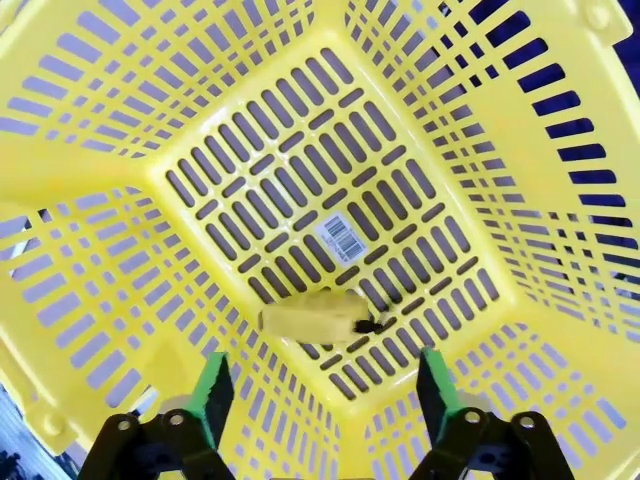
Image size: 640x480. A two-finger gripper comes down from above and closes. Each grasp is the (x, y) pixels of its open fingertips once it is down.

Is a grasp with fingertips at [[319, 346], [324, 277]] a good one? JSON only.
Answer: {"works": true}

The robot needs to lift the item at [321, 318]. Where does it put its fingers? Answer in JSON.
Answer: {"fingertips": [[287, 278], [362, 348]]}

